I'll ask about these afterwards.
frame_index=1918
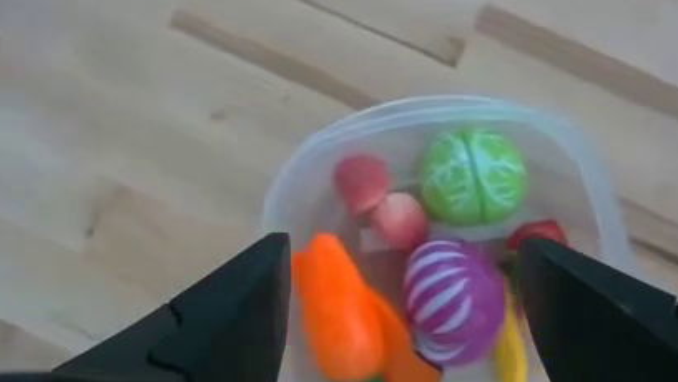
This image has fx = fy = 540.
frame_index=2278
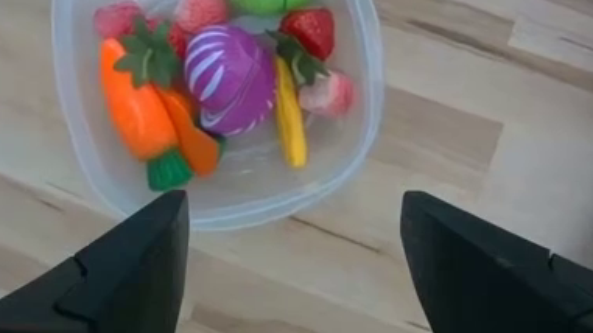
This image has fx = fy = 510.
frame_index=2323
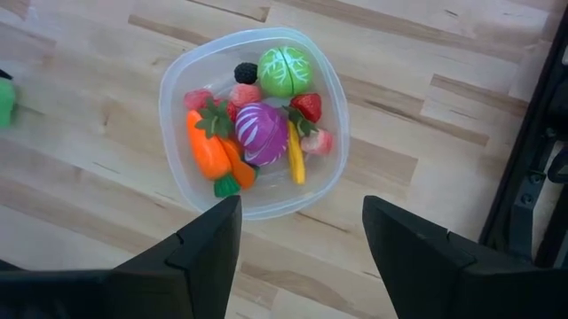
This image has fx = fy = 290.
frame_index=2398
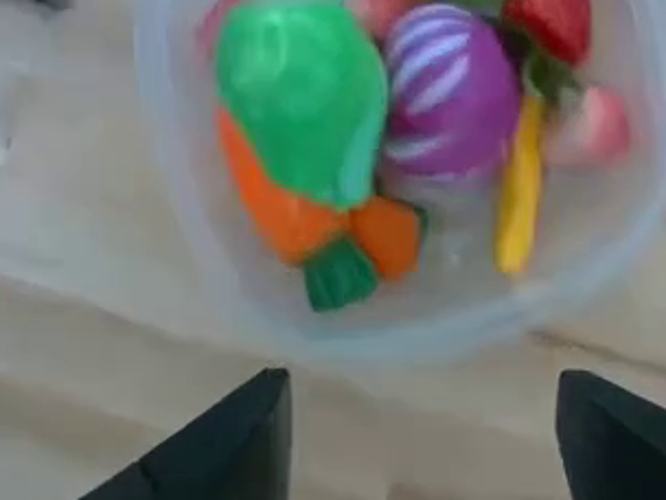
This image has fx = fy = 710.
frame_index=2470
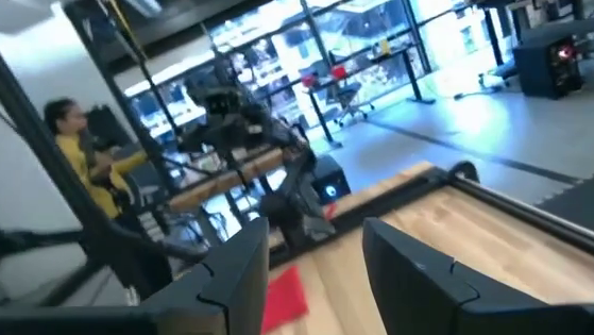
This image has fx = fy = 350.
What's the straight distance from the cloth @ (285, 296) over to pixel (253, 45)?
Approximately 446.6 cm.
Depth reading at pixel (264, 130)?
Approximately 60.0 cm.
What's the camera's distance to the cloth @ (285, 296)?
Approximately 67.4 cm.
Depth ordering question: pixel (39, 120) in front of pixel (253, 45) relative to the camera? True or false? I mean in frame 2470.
True.
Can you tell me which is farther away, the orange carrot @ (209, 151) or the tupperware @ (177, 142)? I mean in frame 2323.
The tupperware.
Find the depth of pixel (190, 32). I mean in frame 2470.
Approximately 451.8 cm.
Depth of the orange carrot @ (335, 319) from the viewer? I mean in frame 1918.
Approximately 24.6 cm.
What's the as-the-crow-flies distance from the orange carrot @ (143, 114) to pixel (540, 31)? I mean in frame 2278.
Approximately 23.1 cm.
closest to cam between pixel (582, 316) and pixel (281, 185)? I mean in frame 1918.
Pixel (582, 316).
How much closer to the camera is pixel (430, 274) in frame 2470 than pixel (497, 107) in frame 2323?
21.6 cm.
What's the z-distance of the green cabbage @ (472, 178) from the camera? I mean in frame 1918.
Approximately 24.5 cm.
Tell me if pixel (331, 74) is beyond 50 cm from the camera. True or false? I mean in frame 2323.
False.
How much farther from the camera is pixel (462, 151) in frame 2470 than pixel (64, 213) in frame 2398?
286.7 cm.
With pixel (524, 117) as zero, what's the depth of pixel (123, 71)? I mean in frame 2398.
Approximately 7.6 cm.
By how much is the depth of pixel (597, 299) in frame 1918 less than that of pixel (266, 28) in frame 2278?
21.0 cm.
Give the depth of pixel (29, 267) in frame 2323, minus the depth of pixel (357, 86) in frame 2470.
-465.0 cm.
